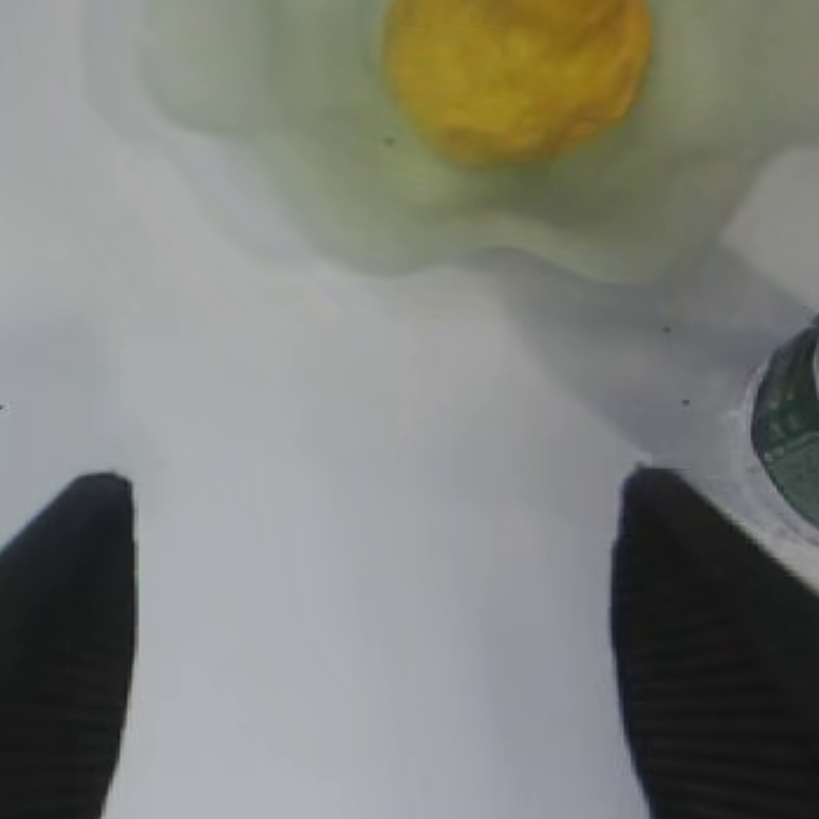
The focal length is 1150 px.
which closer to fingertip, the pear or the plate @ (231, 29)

pear

